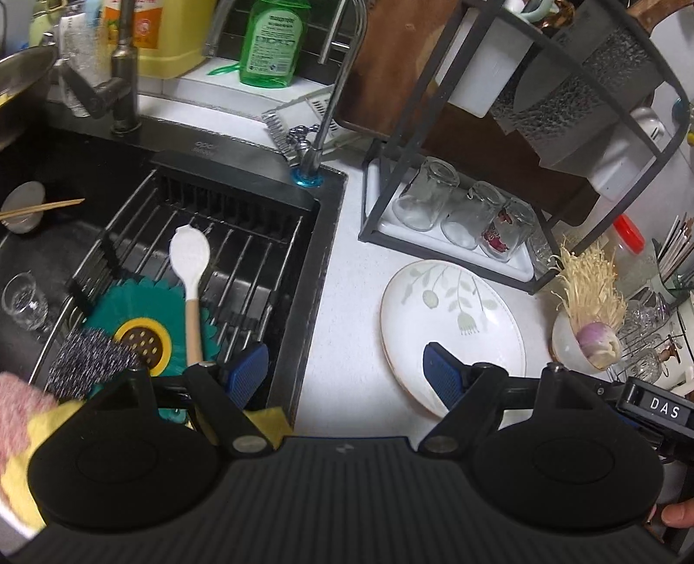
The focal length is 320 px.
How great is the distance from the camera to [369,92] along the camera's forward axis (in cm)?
35.0

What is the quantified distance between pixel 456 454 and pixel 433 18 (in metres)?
0.406

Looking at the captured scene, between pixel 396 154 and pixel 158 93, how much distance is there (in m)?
0.421

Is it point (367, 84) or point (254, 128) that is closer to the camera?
point (367, 84)

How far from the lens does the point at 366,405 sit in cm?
27.5

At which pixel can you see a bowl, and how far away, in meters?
(577, 347), 0.325 meters

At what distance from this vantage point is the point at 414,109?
0.328 metres

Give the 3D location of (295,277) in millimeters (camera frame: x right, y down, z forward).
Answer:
(-54, 4, 339)

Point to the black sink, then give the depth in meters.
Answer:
(312,269), 0.342 meters

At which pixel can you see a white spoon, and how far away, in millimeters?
[189,269], 350 millimeters

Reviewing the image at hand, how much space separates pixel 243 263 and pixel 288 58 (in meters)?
0.326

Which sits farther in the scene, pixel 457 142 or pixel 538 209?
pixel 538 209

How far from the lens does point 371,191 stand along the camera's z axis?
16.43 inches

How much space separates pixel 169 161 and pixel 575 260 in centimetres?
55.5

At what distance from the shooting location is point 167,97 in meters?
0.436

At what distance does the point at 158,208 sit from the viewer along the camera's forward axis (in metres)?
0.398

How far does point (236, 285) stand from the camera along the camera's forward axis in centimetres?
39.4

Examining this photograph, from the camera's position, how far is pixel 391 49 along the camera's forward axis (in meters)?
0.314

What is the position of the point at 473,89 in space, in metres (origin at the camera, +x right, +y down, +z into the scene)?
(0.111, -0.161, 0.237)

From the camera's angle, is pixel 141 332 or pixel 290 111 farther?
pixel 290 111

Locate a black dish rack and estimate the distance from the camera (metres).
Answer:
[447,234], 0.441 metres
